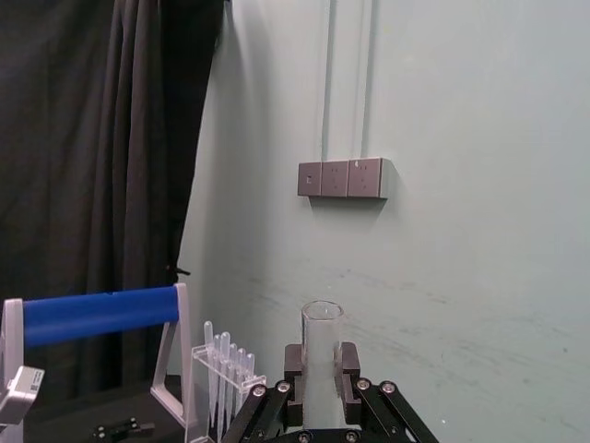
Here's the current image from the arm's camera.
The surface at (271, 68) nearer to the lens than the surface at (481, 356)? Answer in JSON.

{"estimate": false}

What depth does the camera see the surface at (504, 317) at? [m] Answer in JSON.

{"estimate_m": 0.632}

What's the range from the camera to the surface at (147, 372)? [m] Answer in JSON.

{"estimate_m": 1.019}

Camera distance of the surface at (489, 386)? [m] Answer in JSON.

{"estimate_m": 0.648}

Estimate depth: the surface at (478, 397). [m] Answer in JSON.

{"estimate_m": 0.661}

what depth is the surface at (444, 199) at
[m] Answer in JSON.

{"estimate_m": 0.717}

